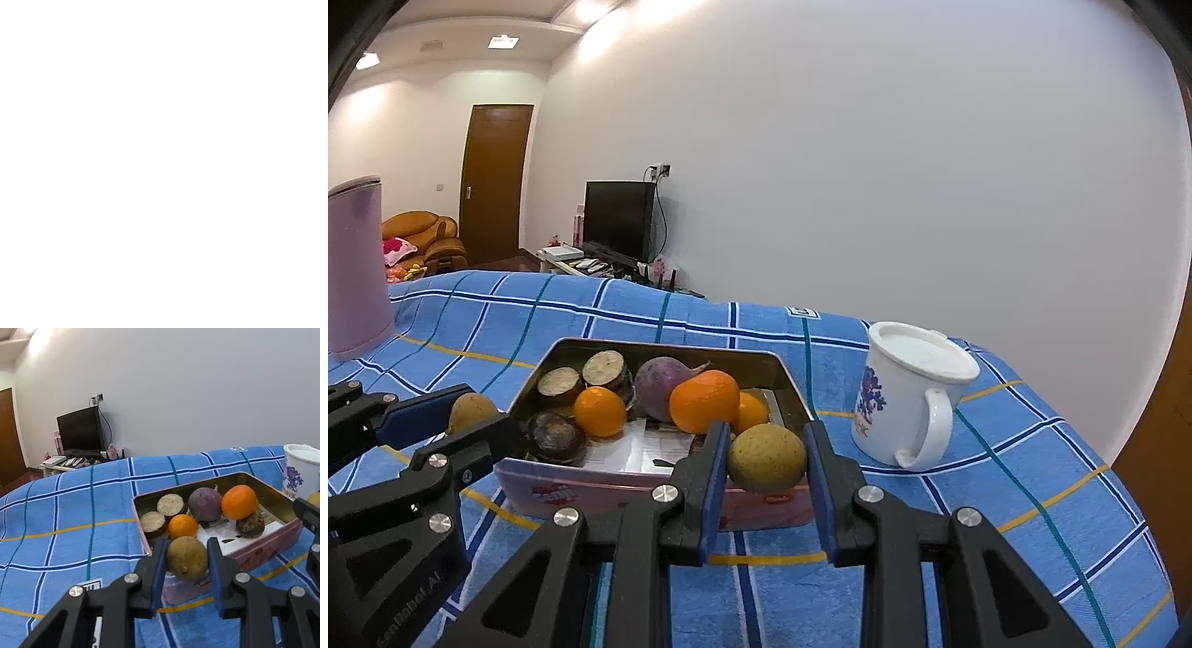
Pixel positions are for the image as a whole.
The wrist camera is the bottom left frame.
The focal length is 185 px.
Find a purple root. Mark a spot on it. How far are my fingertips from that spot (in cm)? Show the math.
Where the fingertips would meet: pixel (186, 544), depth ≈ 13.1 cm
Purple root: pixel (205, 504), depth ≈ 24.3 cm
Forward = object depth - fingertip depth = 24.3 - 13.1 = 11.2 cm
Right of the fingertips ≈ 2.4 cm
Down from the fingertips ≈ -2.5 cm
Distance = √(forward² + right² + down²) = √(11.2² + 2.4² + (-2.5)²) = 11.7 cm
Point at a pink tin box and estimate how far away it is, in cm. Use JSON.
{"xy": [268, 547], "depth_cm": 18.1}
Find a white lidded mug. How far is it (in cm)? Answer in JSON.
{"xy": [307, 471], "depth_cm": 25.1}
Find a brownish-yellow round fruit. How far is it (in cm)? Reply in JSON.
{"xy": [187, 557], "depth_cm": 10.3}
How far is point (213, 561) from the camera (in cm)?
9.4
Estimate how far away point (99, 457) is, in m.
1.54
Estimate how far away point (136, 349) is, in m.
1.10
